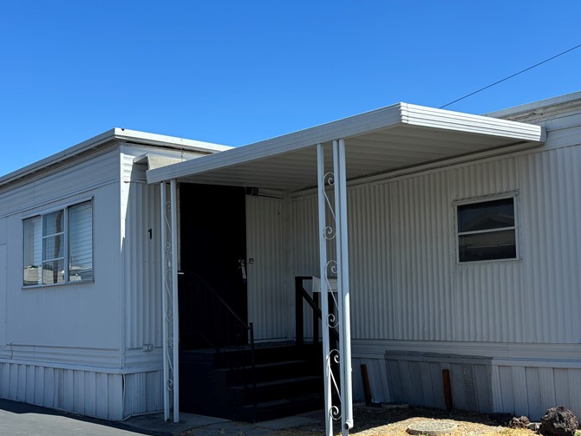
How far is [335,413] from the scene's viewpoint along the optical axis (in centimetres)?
689

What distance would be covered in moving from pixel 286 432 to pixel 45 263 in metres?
5.79

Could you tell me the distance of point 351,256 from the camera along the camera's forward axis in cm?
1041

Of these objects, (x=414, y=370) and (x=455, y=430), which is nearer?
(x=455, y=430)

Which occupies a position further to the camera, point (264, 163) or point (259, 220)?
point (259, 220)

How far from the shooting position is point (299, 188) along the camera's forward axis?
1128cm

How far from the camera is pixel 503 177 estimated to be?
331 inches

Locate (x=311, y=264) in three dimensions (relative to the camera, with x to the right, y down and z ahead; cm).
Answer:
(35, 77, 1125)

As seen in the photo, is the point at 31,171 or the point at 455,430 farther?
the point at 31,171

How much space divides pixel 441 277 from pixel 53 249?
6.41 meters

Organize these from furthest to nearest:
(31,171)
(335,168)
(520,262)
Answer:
(31,171) → (520,262) → (335,168)

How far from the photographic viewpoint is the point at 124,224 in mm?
9845

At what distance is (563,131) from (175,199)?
498 centimetres

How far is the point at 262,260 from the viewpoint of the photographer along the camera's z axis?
447 inches

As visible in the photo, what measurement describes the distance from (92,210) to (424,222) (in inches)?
195

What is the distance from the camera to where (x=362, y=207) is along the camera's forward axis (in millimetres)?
10268

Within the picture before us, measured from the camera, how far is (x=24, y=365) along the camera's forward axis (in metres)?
12.0

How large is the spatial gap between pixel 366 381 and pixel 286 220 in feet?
10.8

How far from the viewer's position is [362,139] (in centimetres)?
739

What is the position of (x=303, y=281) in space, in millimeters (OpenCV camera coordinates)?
(227, 1060, 11407)

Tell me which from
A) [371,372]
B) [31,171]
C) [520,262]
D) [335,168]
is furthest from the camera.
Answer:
[31,171]

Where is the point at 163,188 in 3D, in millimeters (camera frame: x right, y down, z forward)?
(-1709, -391, 9408)

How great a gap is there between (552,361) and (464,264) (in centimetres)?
171
